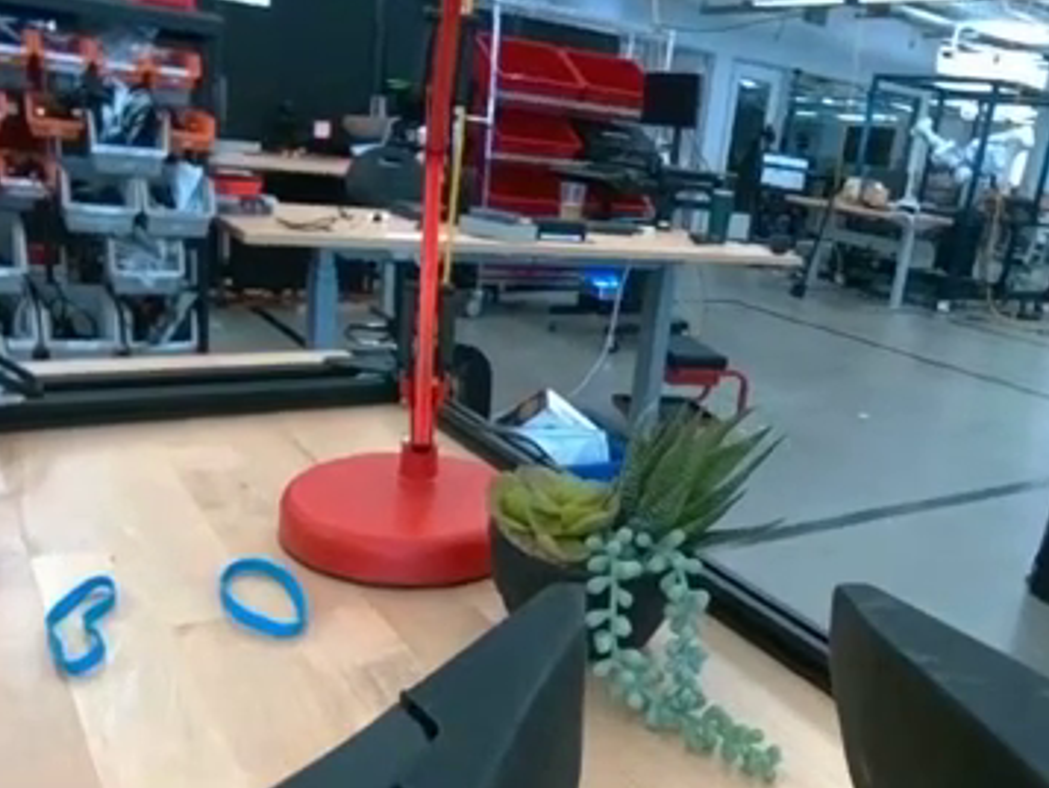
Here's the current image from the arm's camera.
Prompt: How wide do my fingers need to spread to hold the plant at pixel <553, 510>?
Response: Roughly 0.057 m

